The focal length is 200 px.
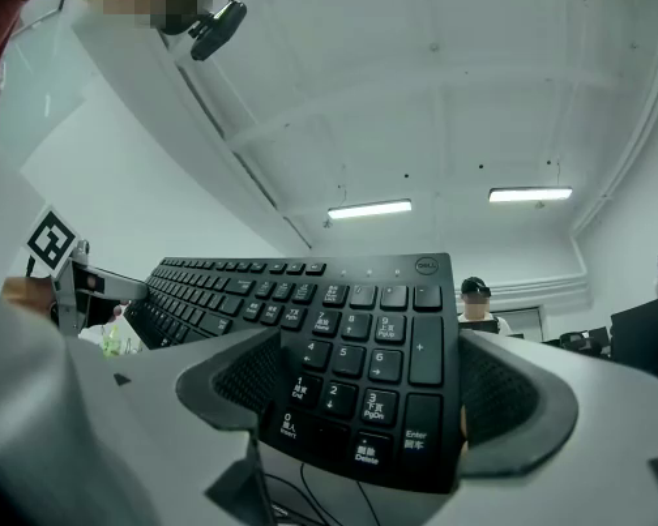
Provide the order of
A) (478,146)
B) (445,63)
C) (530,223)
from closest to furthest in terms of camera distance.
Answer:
(445,63), (478,146), (530,223)

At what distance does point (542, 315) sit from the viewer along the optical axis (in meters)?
2.145

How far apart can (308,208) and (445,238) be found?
2.548 m

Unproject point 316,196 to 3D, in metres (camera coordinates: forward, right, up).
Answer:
(3.354, -0.240, 1.159)

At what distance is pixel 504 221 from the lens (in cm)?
252.8

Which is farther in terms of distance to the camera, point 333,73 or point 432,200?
point 432,200

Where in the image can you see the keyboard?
[351, 346]

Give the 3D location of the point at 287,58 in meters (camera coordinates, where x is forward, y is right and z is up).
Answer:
(1.470, -0.558, 2.141)

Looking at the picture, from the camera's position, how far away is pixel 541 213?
2.079m

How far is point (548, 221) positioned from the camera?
2.107 m

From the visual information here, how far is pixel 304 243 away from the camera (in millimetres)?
4494

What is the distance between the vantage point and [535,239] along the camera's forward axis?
2.248 m

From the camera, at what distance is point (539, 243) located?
2.196 meters

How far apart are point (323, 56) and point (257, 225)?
257.8 centimetres

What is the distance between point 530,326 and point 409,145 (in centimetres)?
358.0

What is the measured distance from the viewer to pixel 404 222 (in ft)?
10.858

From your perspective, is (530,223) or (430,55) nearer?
(430,55)

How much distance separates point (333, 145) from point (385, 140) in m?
0.722
